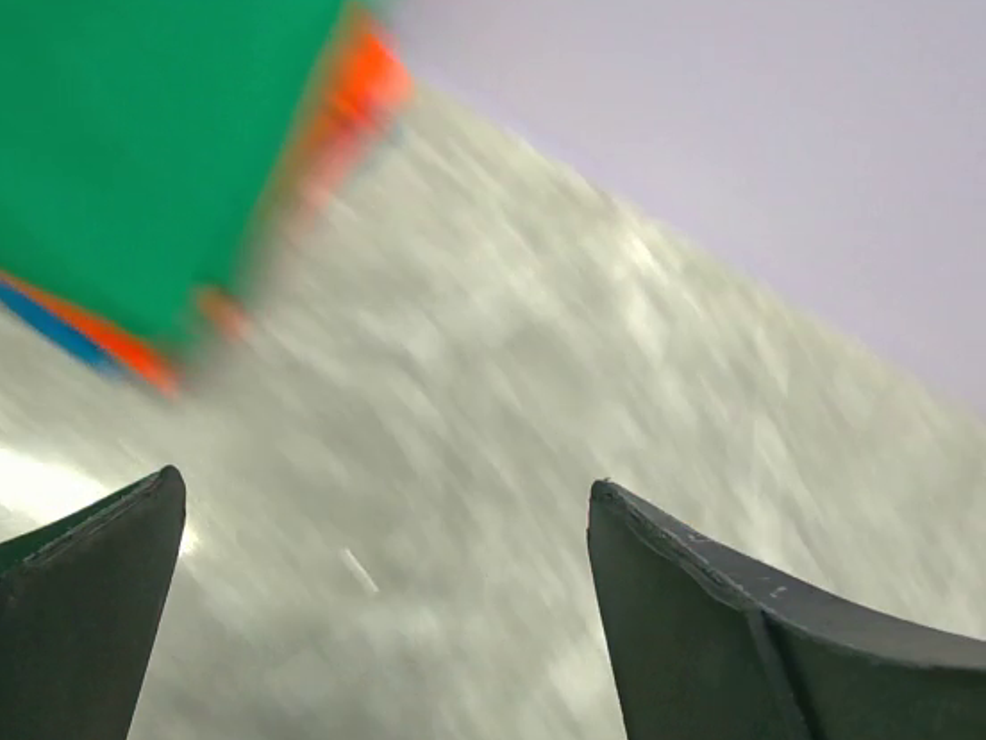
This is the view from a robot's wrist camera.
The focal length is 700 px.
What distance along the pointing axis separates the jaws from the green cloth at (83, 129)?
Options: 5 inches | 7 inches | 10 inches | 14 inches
7 inches
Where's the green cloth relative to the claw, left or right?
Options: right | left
left
